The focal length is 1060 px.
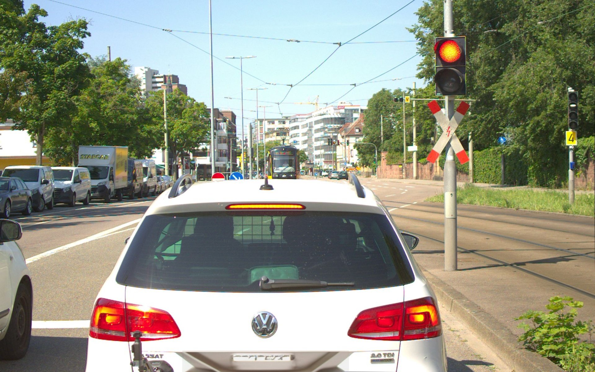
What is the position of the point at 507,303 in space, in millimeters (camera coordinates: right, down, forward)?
(2132, 1208, 10698)

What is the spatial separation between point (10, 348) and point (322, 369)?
4.37 meters

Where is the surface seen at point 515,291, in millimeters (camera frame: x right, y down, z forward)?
(2404, 1186, 11624)

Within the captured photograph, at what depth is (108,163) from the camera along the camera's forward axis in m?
58.7

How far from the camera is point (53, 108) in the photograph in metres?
55.0

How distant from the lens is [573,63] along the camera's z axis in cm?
5118

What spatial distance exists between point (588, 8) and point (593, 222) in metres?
30.5

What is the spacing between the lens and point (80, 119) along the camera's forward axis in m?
64.2

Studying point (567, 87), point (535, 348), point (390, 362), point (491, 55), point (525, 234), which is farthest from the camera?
point (491, 55)

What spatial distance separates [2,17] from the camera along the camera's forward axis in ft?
108

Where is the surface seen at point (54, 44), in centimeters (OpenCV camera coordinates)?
(-1260, -716, 5542)

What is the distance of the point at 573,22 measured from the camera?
53316 millimetres

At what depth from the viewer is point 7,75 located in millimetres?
45820

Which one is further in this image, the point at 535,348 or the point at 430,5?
the point at 430,5

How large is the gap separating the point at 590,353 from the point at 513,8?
5600 centimetres

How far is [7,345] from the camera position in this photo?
810cm

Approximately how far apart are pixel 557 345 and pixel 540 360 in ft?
0.55

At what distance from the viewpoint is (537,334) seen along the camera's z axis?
331 inches

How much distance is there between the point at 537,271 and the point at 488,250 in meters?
3.46

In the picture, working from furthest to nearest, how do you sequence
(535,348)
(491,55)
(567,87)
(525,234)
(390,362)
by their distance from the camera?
(491,55) > (567,87) > (525,234) > (535,348) > (390,362)

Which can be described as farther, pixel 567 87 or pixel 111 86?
pixel 111 86

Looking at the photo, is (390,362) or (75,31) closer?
(390,362)

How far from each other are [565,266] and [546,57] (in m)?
42.6
